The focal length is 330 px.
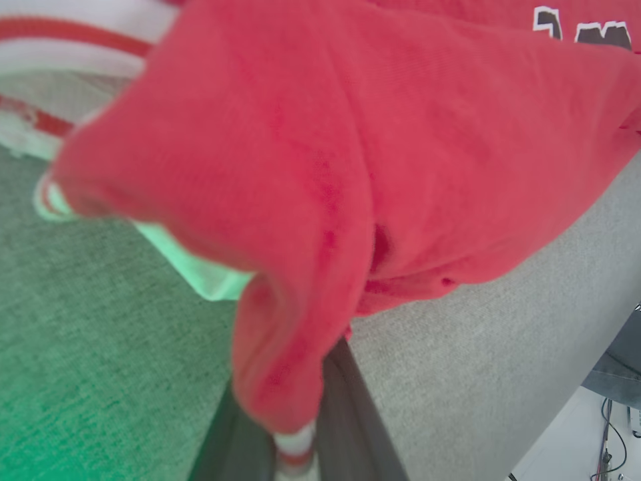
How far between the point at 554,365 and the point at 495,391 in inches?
2.39

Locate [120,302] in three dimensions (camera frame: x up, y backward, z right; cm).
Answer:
(-1.3, -6.6, -4.3)

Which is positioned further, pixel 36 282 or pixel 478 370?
pixel 478 370

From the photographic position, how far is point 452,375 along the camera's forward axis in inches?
5.09

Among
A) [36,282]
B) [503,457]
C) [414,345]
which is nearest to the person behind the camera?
[36,282]

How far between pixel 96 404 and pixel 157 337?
0.018m

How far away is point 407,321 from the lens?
11.1 centimetres

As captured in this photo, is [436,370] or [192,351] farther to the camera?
[436,370]

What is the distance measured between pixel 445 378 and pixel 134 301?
0.377 ft

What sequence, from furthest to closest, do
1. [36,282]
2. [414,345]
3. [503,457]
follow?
[503,457] > [414,345] > [36,282]

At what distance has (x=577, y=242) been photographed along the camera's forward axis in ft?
0.584

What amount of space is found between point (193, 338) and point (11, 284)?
1.45 inches

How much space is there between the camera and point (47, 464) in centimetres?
6.0

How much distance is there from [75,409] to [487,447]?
0.175m

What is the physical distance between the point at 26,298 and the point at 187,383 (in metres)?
0.038

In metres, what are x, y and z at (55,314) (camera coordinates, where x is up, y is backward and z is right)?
(-0.015, -0.060, -0.053)

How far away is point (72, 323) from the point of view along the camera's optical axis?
6.2cm

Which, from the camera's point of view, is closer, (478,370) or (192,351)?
(192,351)

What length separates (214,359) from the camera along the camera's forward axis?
0.252ft

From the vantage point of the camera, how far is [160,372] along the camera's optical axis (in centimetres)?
7.1

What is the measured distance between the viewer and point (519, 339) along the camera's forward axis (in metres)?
0.156

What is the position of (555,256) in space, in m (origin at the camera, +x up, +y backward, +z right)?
(-0.008, -0.163, 0.116)

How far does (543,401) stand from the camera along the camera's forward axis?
182mm
